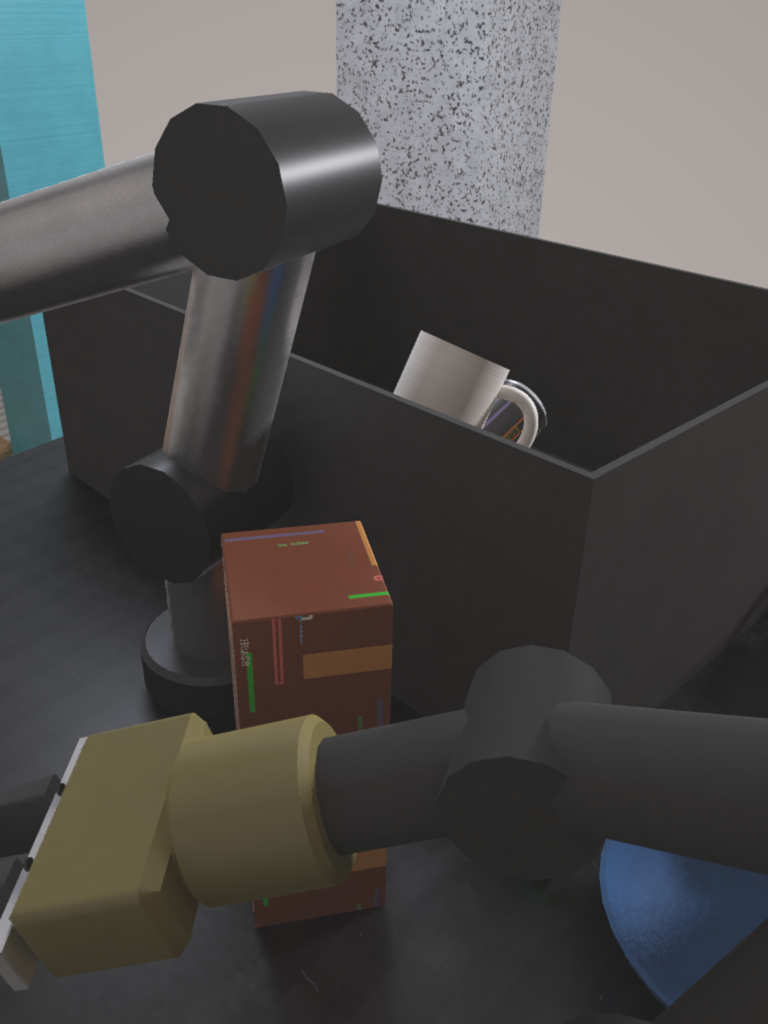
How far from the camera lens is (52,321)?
83.7cm

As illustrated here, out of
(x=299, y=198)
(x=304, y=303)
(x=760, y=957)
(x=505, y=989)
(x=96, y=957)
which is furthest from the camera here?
(x=304, y=303)

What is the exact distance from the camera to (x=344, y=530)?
448 millimetres

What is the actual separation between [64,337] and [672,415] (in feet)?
1.851

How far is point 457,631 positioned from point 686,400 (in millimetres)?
402

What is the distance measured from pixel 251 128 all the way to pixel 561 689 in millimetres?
277

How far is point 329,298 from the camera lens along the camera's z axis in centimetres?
108.2

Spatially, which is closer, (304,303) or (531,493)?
(531,493)

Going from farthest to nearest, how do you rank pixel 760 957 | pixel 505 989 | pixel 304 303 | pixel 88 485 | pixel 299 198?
pixel 304 303, pixel 88 485, pixel 505 989, pixel 299 198, pixel 760 957

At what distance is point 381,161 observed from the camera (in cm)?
291.6

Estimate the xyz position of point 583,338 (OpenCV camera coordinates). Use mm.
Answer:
(196, -170, 899)

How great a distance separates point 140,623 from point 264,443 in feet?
0.765

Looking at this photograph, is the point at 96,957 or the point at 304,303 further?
the point at 304,303

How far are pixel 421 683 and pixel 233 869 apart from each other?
0.317 m

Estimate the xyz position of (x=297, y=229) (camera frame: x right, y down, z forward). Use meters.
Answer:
(-0.041, -0.133, 0.430)

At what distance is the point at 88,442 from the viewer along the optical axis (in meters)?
0.869

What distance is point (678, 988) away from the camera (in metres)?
0.442

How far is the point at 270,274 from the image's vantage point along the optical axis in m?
0.463

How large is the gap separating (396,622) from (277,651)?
220 mm

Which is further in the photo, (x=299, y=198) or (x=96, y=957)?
(x=299, y=198)

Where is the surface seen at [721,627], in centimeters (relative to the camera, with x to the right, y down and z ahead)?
(24.6, 8.4, 66.7)

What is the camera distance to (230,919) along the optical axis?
481 mm

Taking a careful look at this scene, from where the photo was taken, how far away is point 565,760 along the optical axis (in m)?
0.275
